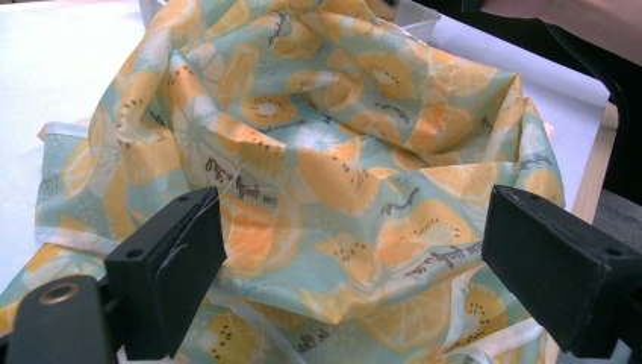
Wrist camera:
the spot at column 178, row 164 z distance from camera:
11.0 cm
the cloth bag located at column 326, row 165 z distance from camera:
9.6 cm
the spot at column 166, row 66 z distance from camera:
11.9 cm
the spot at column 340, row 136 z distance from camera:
25.3 cm
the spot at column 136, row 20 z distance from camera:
36.1 cm
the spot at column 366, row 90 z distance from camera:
25.1 cm
